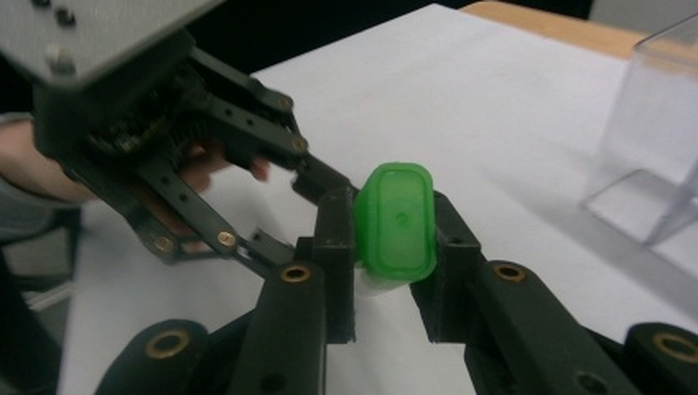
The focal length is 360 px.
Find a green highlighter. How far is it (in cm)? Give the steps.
Location: (394, 204)
Endpoints: (391, 163), (398, 283)
Apparent size = sqrt((398 - 391)^2 + (283 - 163)^2) = 120 px
Real size: about 2.8 cm
Depth = focal length * real size / apparent size = 360 * 2.8 / 120 = 8.4 cm
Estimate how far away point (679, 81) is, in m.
0.148
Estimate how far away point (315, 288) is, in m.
0.065
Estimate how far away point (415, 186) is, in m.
0.085
